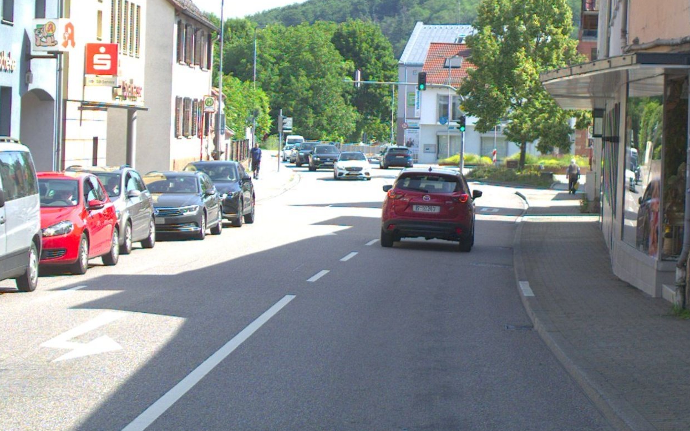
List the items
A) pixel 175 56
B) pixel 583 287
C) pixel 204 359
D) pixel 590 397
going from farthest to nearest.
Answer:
pixel 175 56
pixel 583 287
pixel 204 359
pixel 590 397

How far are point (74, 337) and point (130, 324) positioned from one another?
5.76ft

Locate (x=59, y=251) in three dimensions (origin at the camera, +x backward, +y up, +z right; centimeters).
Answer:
(-2243, -42, -338)

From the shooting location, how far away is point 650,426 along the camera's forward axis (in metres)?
12.1

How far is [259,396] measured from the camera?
43.4ft

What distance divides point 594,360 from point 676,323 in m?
3.89

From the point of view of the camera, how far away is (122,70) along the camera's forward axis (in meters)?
48.1

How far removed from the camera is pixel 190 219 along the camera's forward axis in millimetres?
39401

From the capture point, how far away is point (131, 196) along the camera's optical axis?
93.0 ft

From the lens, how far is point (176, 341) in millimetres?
16941

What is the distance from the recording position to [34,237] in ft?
69.3

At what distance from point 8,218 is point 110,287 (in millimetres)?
3260

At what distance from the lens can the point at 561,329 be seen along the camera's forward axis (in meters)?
21.0

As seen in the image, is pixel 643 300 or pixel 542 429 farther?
pixel 643 300

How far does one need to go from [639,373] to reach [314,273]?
13609 mm

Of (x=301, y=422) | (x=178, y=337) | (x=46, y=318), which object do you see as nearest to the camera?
(x=301, y=422)

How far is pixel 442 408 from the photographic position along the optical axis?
532 inches

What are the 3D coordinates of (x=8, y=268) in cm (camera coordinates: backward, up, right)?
(-2037, -57, -362)

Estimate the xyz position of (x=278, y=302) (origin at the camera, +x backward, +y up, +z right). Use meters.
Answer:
(-22.64, -1.03, -0.79)

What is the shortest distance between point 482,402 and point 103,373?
9.18 ft

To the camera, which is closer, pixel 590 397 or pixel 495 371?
pixel 590 397

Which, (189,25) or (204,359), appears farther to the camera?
(189,25)

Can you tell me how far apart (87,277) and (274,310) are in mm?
6187
